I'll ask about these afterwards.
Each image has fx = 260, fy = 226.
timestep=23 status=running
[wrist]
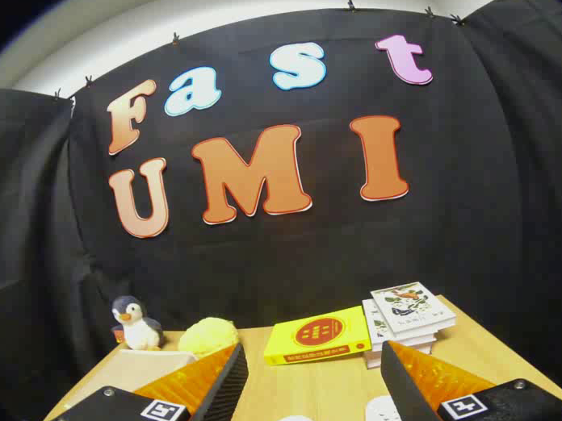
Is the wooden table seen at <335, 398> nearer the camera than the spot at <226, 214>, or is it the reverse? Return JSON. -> {"result": "wooden table seen at <335, 398>"}
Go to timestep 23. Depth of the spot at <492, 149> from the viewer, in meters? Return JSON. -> {"result_m": 0.687}
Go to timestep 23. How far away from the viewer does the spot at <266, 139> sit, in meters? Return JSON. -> {"result_m": 0.824}
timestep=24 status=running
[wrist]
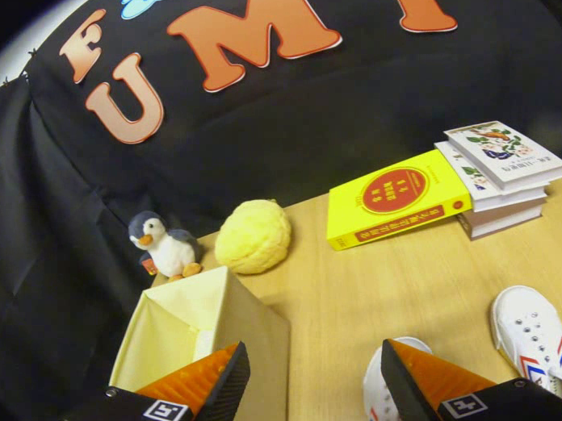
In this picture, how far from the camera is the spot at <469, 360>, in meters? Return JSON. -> {"result_m": 0.206}
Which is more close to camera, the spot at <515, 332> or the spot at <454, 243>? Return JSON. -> {"result": "spot at <515, 332>"}
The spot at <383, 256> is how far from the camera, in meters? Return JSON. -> {"result_m": 0.419}
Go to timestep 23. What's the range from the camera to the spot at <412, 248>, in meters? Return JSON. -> {"result_m": 0.770}
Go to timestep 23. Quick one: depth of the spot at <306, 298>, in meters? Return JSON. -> {"result_m": 0.827}
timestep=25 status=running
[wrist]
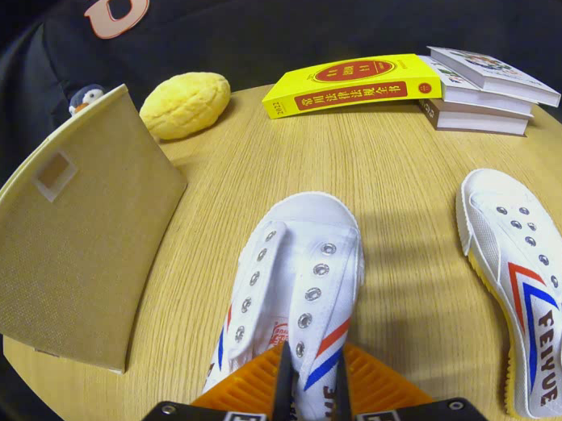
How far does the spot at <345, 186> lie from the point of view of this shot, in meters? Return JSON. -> {"result_m": 0.262}
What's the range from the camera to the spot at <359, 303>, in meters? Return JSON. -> {"result_m": 0.173}
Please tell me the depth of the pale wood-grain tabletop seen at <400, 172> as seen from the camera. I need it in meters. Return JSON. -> {"result_m": 0.258}
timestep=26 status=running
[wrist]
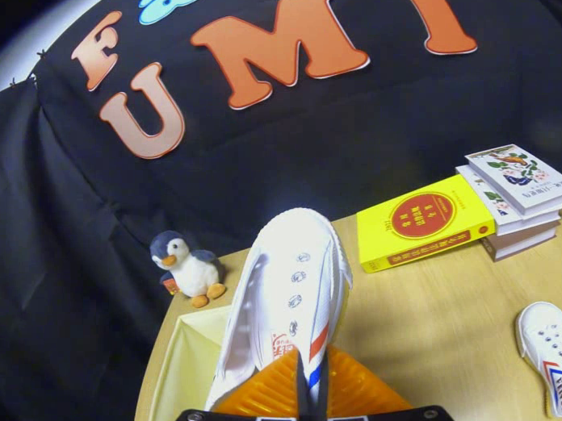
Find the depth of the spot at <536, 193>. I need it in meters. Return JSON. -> {"result_m": 0.306}
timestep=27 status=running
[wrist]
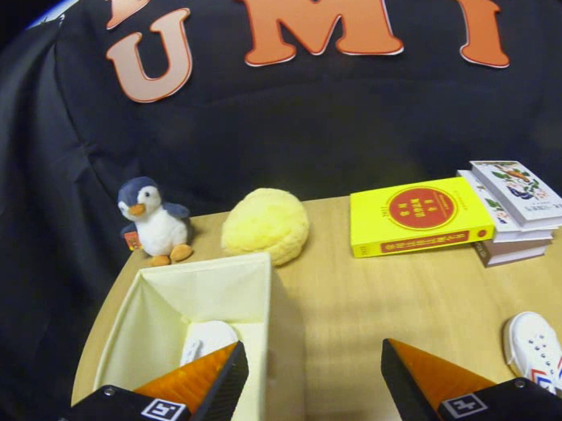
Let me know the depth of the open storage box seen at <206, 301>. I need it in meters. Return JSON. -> {"result_m": 0.337}
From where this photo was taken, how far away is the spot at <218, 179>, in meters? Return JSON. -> {"result_m": 0.786}
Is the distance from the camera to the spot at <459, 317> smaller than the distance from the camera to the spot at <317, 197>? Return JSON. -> {"result": true}
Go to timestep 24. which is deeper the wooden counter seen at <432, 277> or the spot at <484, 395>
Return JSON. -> {"result": "wooden counter seen at <432, 277>"}
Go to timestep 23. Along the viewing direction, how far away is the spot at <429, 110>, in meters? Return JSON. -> {"result_m": 0.752}
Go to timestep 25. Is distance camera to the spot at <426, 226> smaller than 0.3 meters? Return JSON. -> {"result": true}
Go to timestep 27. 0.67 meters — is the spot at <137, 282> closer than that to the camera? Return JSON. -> {"result": true}
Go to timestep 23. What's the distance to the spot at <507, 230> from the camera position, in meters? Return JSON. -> {"result_m": 0.684}
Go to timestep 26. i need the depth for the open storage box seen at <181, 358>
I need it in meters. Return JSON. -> {"result_m": 0.331}
